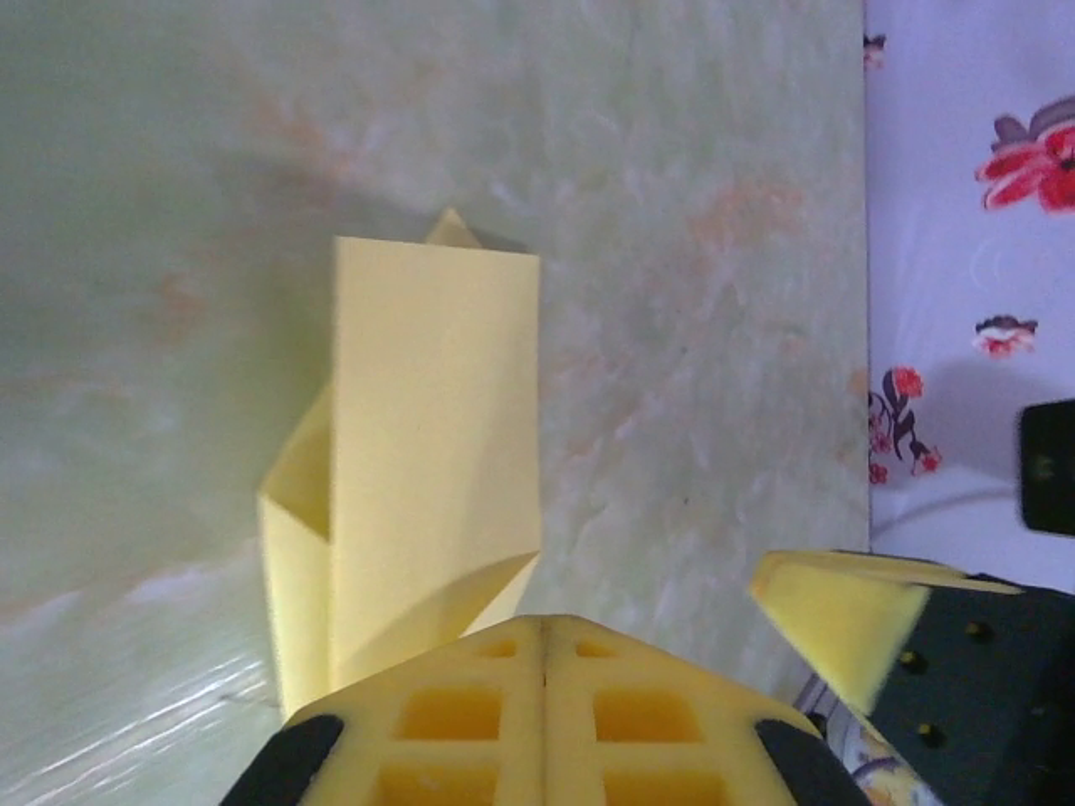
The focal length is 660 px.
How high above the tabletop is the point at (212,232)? It's 0.0 cm up.
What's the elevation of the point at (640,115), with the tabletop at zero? It's 0.0 cm up.
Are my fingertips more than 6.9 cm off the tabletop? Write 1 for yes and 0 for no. 1.
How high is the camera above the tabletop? The camera is at 14.6 cm.
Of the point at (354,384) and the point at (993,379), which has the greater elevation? It's the point at (993,379).
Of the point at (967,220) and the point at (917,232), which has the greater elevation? It's the point at (967,220).
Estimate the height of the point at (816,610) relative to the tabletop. Its height is 9.3 cm.
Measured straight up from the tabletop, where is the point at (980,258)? Its height is 7.7 cm.
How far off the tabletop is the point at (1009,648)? It's 13.5 cm up.
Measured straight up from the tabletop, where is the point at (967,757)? Its height is 12.9 cm.
